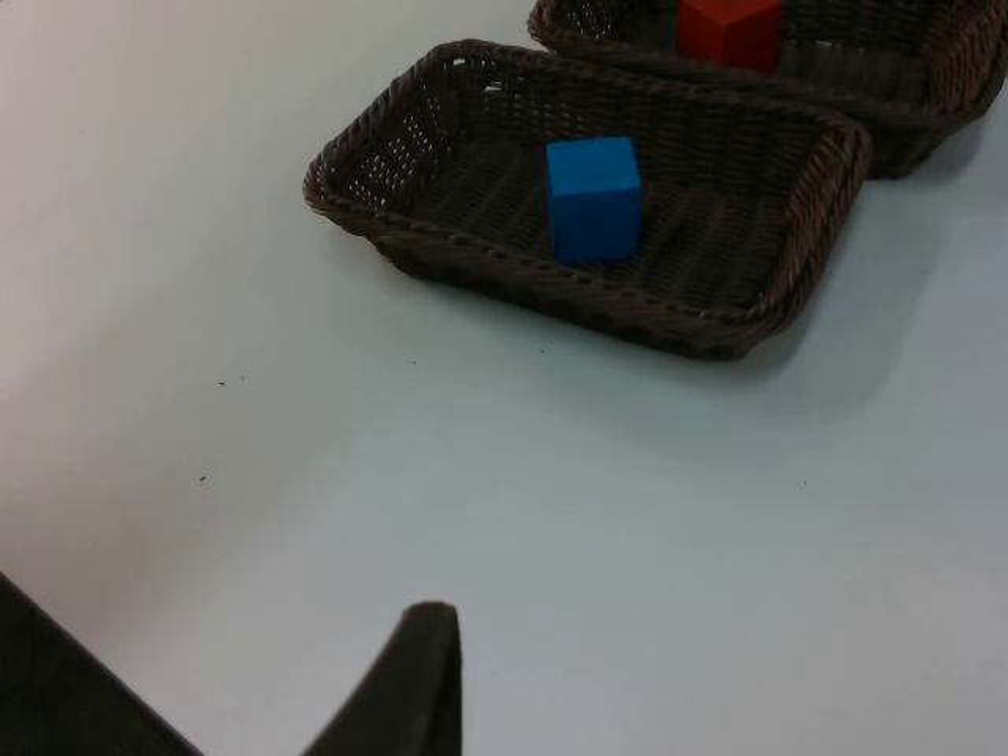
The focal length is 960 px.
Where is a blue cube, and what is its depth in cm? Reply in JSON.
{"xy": [596, 197], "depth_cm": 52.8}
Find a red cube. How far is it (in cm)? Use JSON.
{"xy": [730, 32], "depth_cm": 62.2}
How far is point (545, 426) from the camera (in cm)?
50.1
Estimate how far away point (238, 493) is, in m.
0.49
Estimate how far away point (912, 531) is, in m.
0.44
